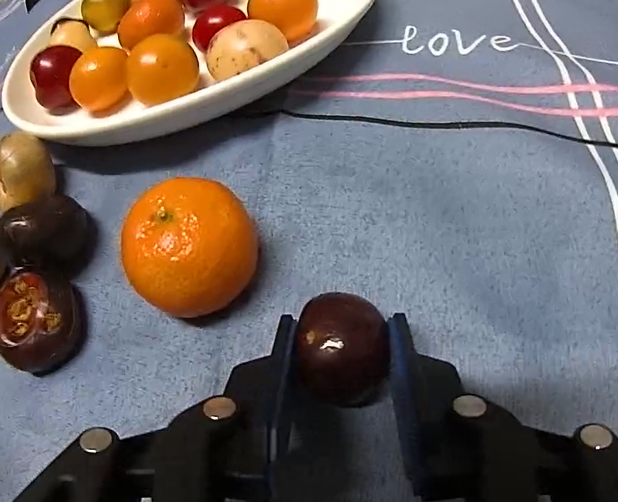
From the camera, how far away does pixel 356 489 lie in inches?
4.15

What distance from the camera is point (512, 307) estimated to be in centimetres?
12.7

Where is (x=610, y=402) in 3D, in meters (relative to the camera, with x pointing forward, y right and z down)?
(0.102, 0.093, 0.050)

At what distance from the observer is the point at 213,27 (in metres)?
0.20

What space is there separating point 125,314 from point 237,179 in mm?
71

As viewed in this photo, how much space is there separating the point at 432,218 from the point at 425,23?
143mm

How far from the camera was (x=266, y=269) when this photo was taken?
14.9 centimetres

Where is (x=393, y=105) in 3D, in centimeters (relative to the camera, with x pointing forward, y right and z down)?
(18.3, 3.8, -6.7)

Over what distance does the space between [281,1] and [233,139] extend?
0.270ft

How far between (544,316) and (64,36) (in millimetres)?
303

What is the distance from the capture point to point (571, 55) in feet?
0.60

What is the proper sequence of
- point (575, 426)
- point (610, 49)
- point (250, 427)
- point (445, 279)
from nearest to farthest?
point (250, 427)
point (575, 426)
point (445, 279)
point (610, 49)

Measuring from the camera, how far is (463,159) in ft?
0.53

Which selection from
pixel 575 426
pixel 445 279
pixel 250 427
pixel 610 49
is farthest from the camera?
pixel 610 49

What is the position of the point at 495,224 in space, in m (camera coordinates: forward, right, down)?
(0.142, 0.067, -0.009)

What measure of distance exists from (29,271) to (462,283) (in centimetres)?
16.1

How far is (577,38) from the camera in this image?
19.3 cm

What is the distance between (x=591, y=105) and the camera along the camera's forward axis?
16.1 centimetres

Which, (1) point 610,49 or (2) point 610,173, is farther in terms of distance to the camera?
(1) point 610,49

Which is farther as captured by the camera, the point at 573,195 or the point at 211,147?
the point at 211,147

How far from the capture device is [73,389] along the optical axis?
0.432 feet

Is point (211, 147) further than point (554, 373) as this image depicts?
Yes

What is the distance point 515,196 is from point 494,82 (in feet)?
0.23
